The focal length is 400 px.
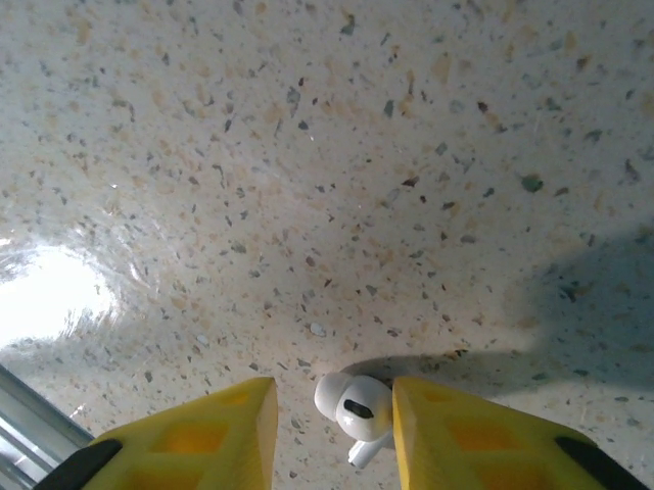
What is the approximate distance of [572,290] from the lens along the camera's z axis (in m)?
0.080

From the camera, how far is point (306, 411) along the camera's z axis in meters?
0.122

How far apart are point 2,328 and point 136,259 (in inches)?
3.83

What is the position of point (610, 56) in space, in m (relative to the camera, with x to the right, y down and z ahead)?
(0.046, -0.031, 0.064)

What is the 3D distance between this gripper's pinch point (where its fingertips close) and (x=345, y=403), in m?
0.008

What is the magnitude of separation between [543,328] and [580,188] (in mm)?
31

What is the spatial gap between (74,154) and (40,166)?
0.054 ft

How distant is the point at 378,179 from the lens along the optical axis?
8.5 cm

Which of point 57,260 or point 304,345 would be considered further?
point 57,260

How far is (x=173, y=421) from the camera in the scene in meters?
0.070

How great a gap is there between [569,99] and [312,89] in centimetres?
4.8

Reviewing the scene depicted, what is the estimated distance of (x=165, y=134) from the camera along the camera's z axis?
100 mm

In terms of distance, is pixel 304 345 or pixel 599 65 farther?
pixel 304 345

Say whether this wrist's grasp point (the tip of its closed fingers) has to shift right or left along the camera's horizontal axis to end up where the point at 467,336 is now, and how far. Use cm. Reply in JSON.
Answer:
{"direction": "right", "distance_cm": 3.1}

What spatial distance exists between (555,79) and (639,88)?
0.012 metres

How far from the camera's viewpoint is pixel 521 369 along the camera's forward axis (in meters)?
0.091

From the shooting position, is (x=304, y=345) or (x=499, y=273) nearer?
(x=499, y=273)

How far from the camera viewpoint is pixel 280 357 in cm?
11.6

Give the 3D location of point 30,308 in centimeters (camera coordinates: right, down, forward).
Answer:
(-11.7, 2.3, 15.5)

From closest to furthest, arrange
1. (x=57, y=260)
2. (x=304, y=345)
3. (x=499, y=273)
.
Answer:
(x=499, y=273), (x=304, y=345), (x=57, y=260)

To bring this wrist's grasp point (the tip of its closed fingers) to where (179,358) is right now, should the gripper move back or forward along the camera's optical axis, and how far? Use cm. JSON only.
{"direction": "forward", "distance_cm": 4.1}

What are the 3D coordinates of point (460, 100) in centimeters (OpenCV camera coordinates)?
(2.5, -2.8, 7.4)

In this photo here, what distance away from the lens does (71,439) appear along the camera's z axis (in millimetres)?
187

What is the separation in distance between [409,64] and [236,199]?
2.01 inches

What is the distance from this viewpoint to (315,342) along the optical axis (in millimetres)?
110

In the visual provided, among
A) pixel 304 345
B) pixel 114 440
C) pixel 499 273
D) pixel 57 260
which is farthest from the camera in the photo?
pixel 57 260

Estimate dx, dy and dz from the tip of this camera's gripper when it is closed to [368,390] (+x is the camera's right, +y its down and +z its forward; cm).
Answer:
(0.9, 0.1, 0.6)
